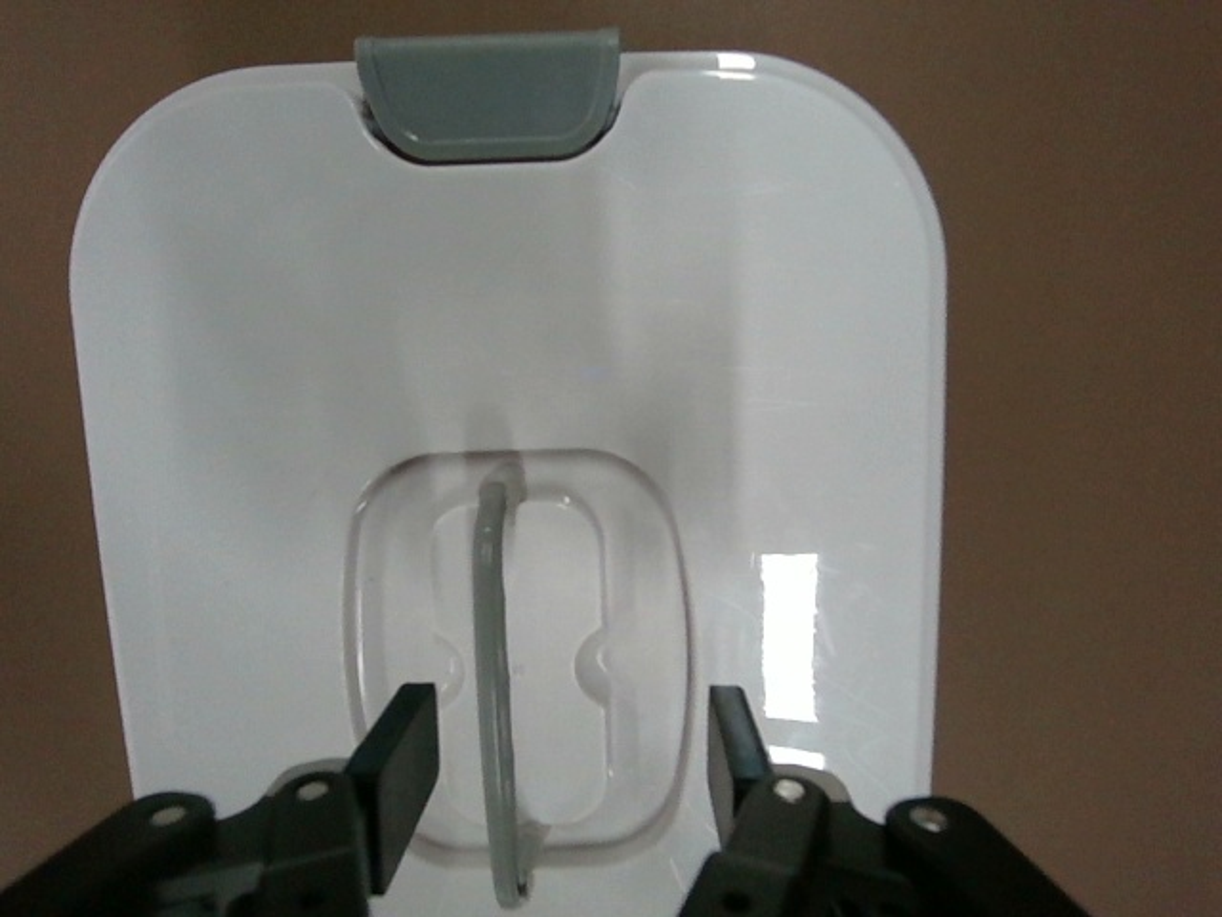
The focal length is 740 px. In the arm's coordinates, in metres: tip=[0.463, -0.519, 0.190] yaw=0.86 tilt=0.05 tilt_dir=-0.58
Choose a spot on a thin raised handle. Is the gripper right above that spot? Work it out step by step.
Thin raised handle: pixel (499, 652)
Going straight down, the gripper lands at: (580, 660)
Error right in the picture ≈ -0.021 m
Error up in the picture ≈ 0.007 m
Picture right, in the arm's axes = (cos(yaw), sin(yaw)) = (cos(0.86), sin(0.86)) = (0.652, 0.758)
Picture up, in the arm's axes = (-sin(yaw), cos(yaw)) = (-0.758, 0.652)
Move = error right * picture right + error up * picture up = -0.021 * (0.652, 0.758) + 0.007 * (-0.758, 0.652) = (-0.019, -0.011) m
New position = tip + move = (0.463, -0.519) + (-0.019, -0.011) = (0.444, -0.530) m
Distance to move = sqrt((-0.019)^2 + (-0.011)^2) = 0.022 m
Lined up (within 0.02 m)? 0.022 >= 0.02, so no
